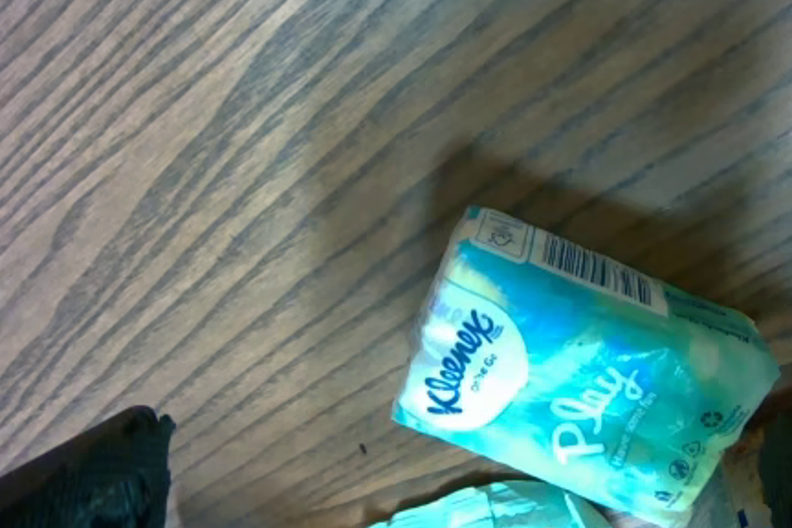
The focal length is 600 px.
gap fingertips the mint-green crinkled plastic packet near 587,374 - 40 millimetres
